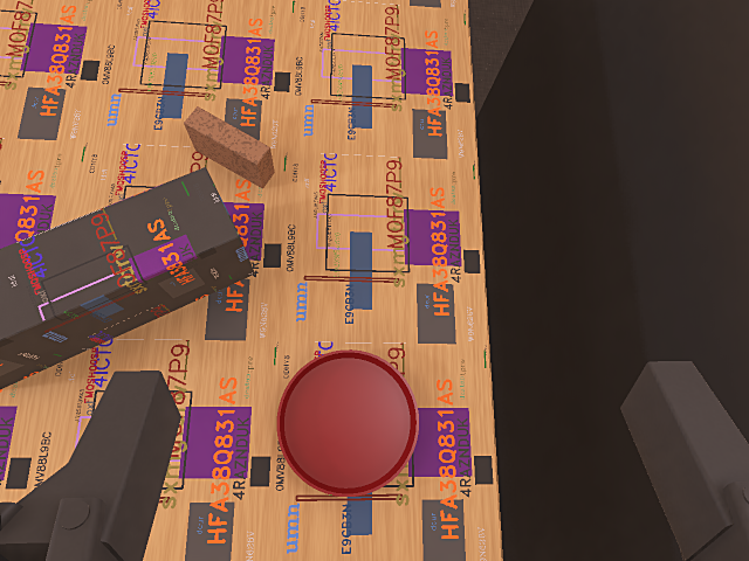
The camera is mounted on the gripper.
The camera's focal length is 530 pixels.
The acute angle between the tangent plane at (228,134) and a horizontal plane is 0 deg.
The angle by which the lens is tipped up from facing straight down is 17 deg.
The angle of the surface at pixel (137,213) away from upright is 90 deg.
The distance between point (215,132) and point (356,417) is 26.5cm.
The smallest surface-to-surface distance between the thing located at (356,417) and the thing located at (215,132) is 16.4cm.
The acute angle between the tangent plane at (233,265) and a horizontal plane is 90 deg.
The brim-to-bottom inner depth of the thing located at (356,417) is 1.3cm.
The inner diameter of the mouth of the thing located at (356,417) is 10.8cm.
